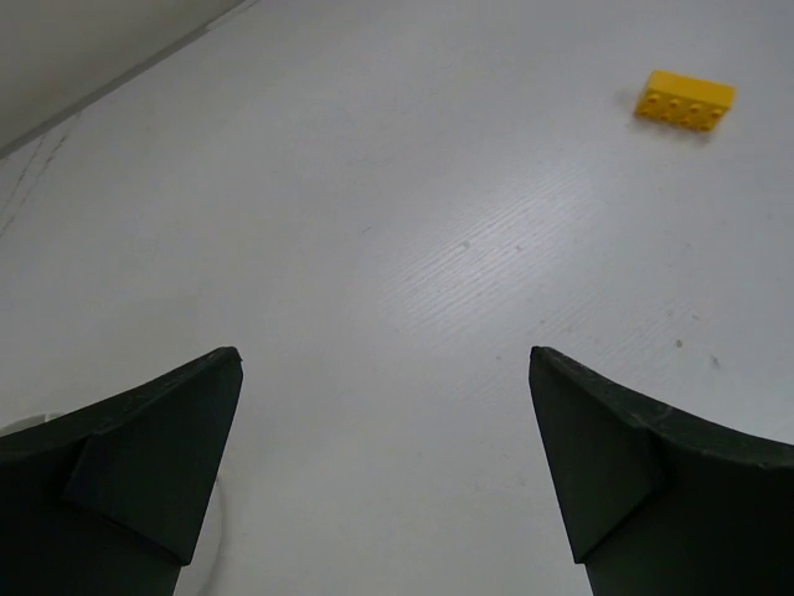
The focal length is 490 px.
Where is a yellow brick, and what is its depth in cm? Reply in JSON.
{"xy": [687, 102], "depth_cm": 37.9}
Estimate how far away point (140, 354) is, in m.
0.38
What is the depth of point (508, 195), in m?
0.40
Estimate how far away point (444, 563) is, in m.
0.33
